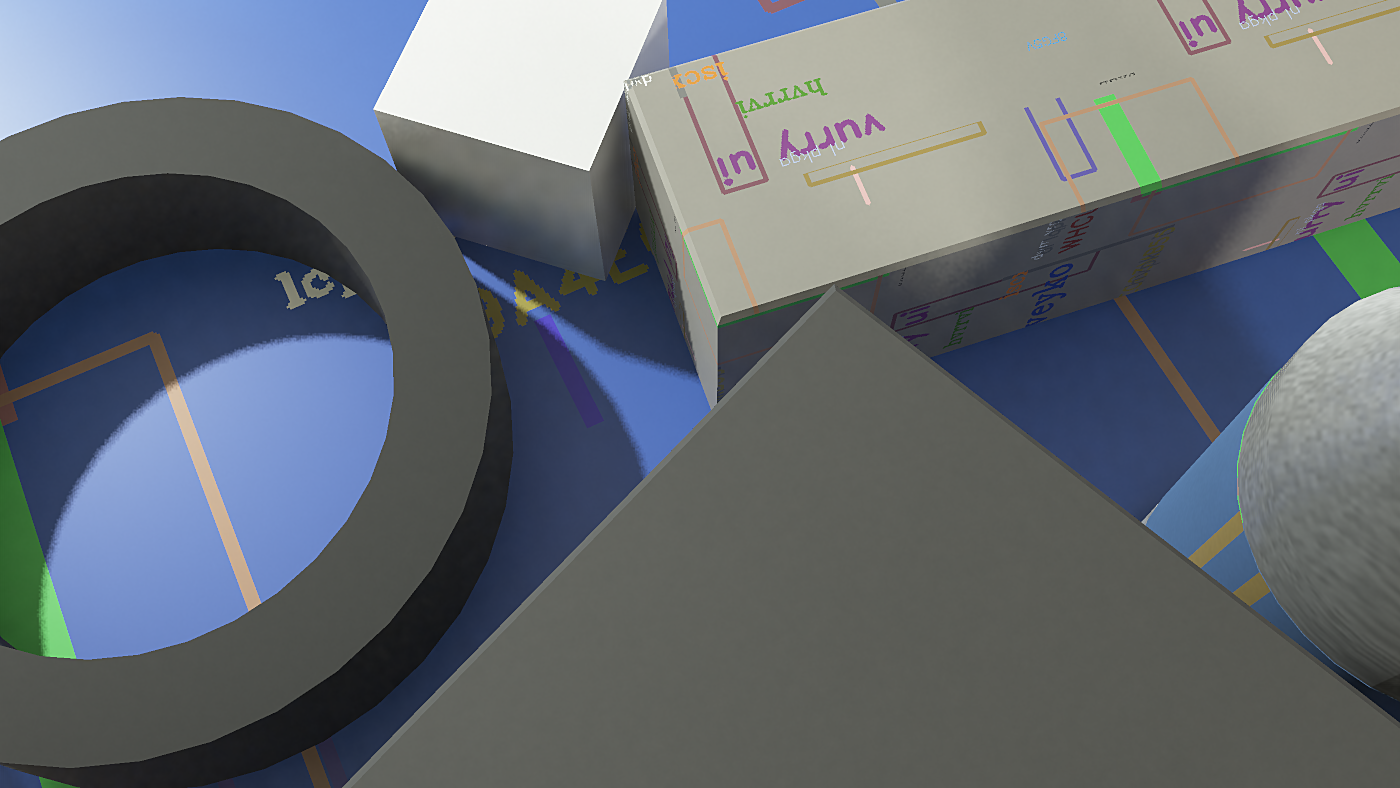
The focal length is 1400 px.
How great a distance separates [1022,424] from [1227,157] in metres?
0.052

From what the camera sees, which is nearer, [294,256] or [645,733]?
[645,733]

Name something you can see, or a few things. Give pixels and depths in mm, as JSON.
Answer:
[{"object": "cube", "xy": [525, 121], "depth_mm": 208}]

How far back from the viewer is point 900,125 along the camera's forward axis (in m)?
0.203

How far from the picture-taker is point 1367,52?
8.15 inches

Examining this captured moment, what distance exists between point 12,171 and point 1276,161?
0.629 feet

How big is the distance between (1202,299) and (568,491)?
0.110 metres

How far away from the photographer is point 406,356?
204 millimetres

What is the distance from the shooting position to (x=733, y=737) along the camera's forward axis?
12.0 cm

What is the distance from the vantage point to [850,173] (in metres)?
0.199

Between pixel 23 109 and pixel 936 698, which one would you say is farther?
pixel 23 109

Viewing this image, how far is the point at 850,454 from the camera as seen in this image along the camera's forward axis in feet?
0.427

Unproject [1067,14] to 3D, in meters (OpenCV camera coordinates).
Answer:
(0.055, -0.057, 0.210)

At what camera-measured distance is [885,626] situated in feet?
0.406

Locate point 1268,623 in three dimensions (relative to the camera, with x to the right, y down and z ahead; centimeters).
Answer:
(5.0, 2.0, 12.4)

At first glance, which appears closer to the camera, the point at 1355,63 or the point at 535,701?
the point at 535,701

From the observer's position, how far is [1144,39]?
8.20 inches
